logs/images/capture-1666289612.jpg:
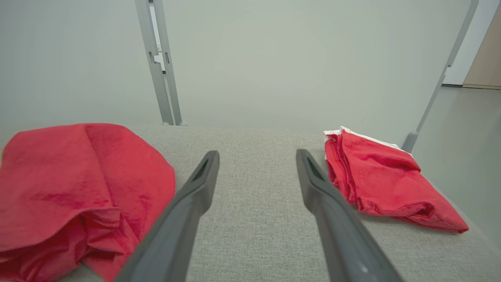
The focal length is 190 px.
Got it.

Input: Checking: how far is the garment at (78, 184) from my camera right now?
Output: The camera is 18.2cm from the garment at (78, 184).
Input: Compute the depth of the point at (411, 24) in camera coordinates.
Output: Roughly 58.8cm.
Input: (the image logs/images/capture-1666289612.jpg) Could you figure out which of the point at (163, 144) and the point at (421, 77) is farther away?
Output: Looks like the point at (421, 77).
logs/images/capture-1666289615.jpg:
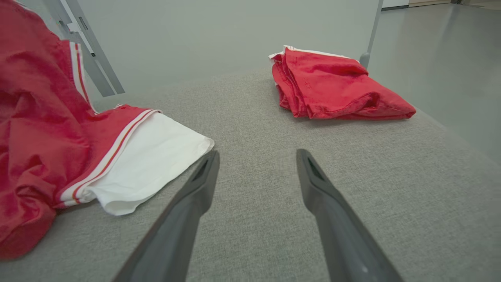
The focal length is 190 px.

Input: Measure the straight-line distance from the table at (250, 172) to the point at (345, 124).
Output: Around 13.9cm, point to point.
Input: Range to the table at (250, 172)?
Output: Around 20.1cm.
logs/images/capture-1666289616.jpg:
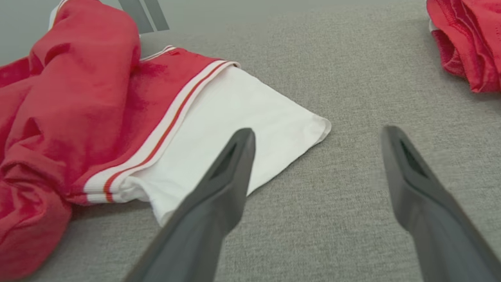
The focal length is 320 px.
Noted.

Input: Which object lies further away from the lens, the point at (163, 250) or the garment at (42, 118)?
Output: The garment at (42, 118) is further.
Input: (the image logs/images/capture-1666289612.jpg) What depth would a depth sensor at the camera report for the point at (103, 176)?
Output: The depth is 19.8cm.
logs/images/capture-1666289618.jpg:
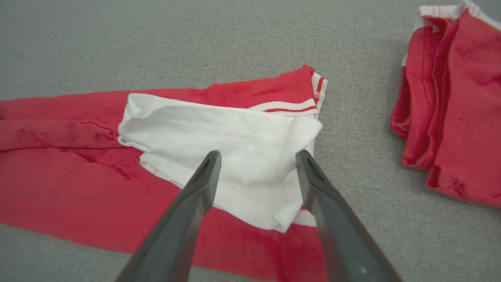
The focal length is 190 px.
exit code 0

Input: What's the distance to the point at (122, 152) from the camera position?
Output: I'd say 18.3cm.
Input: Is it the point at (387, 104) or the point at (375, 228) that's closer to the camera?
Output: Looks like the point at (375, 228).
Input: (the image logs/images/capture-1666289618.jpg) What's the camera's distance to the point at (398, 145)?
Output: Looks like 16.2cm.
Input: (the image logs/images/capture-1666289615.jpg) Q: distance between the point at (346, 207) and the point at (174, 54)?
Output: Around 72.2cm.
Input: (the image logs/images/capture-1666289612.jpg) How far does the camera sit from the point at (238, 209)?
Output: Somewhere near 25.0cm.
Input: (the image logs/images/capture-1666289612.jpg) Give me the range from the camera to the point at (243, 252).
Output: I'd say 20.5cm.
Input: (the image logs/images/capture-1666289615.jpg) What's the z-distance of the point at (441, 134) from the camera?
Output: That's 21.9cm.
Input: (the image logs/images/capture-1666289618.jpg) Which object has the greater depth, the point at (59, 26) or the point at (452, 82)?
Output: It would be the point at (59, 26).
